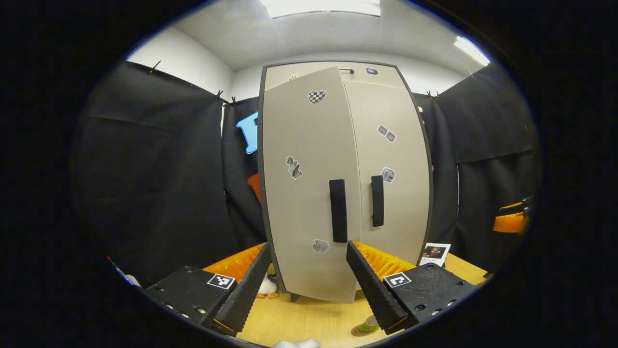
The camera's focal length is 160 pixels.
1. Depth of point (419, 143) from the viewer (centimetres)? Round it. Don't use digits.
thirty-six centimetres
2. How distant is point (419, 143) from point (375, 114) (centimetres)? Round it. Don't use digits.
sixteen centimetres
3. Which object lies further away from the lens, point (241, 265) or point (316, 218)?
point (316, 218)
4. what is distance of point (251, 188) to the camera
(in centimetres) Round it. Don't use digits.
one hundred one centimetres
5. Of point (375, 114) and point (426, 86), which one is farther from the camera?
point (426, 86)
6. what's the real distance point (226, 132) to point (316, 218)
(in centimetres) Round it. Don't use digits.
ninety-eight centimetres
